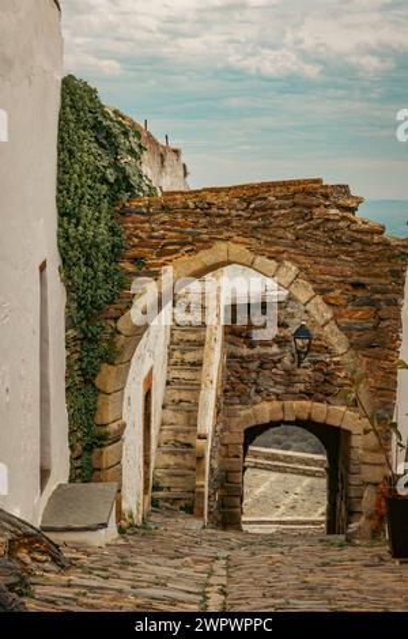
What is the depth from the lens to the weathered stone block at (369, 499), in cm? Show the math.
Edge pixels: (370, 484), (367, 517)
True size across the line of sight ~ 30.8 cm
Apparent size = sqrt((370 - 367)**2 + (517 - 484)**2) = 33 px
Focal length ~ 1080 px
Distance = focal length * true size / apparent size = 1080 * 30.8 / 33 = 1008.0 cm
